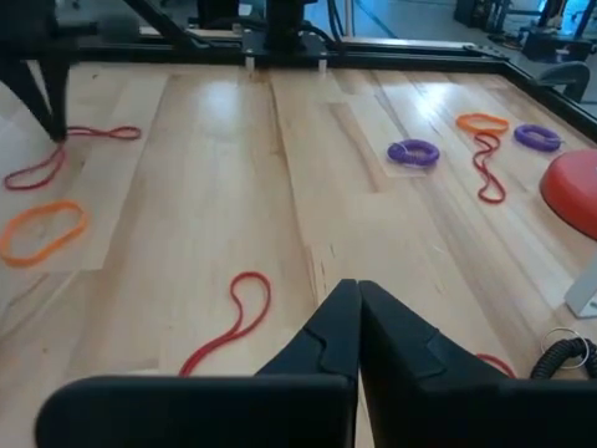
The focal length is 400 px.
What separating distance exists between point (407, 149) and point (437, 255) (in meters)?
0.162

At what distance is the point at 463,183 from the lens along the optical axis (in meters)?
0.383

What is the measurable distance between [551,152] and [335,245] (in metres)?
0.315

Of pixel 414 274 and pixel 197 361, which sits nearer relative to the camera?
pixel 197 361

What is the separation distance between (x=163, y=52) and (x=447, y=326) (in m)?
0.537

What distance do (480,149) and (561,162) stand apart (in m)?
0.087

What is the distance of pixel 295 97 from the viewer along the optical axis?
522 mm

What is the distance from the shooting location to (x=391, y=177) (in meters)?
0.387

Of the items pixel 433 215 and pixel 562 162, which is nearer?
pixel 433 215

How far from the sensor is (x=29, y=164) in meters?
0.371

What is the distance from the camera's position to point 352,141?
0.439 meters

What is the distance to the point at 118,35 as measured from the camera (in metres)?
0.351

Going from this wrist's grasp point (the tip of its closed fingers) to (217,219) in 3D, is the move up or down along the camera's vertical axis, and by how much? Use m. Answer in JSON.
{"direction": "up", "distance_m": 0.022}

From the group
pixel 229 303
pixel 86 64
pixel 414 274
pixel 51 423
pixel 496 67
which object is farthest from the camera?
pixel 496 67

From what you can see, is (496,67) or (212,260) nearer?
(212,260)

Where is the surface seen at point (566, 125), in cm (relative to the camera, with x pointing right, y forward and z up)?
(35.7, 51.0, 13.2)

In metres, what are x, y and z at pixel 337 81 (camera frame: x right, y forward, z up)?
(0.057, 0.576, 0.204)

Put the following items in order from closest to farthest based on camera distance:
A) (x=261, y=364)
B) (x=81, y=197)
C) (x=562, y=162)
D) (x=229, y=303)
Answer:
(x=261, y=364), (x=229, y=303), (x=81, y=197), (x=562, y=162)

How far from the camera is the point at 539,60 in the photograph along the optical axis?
351.1cm

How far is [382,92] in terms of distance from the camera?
0.557 m

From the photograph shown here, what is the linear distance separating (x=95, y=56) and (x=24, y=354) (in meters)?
0.483

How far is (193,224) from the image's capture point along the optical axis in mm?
318

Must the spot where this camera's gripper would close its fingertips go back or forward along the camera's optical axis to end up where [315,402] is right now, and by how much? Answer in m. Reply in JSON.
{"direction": "back", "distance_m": 0.074}

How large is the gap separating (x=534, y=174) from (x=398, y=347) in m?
0.416

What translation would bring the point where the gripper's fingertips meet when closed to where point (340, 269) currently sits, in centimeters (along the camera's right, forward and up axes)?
(1.2, 17.8, -1.3)

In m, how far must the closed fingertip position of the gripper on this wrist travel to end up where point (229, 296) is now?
0.170

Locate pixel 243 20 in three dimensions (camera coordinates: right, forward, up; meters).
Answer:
(-0.092, 0.683, 0.342)
